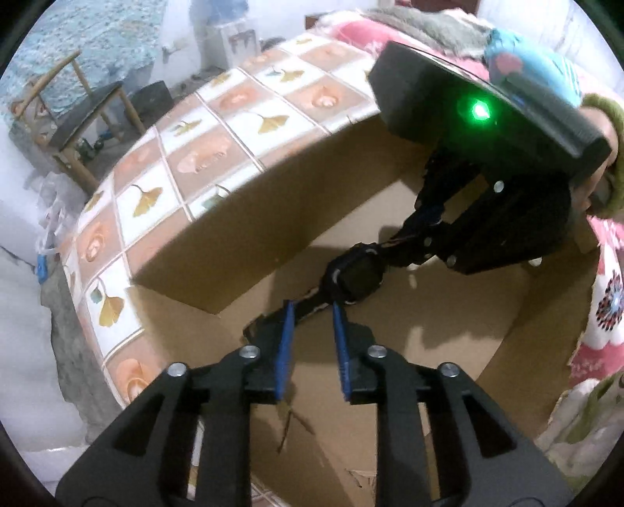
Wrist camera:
(1) farther from camera: the surface at (272, 56) than the open cardboard box at pixel (242, 273)?
(a) No
(b) Yes
Solution: (b)
(2) farther from camera: the tile-patterned cloth at pixel (219, 148) than the surface at (343, 149)?
(a) No
(b) Yes
Solution: (b)
(3) farther from camera: the surface at (109, 270) than the surface at (244, 101)?
(a) Yes
(b) No
Solution: (b)
(4) Say the depth of the surface at (396, 229).
(a) 0.451 m
(b) 0.908 m
(c) 0.224 m
(d) 1.829 m
Solution: (c)
(5) From this vantage point, how far off is the surface at (473, 308)?
(a) 1.779 m
(b) 0.855 m
(c) 0.197 m
(d) 0.411 m
Solution: (c)
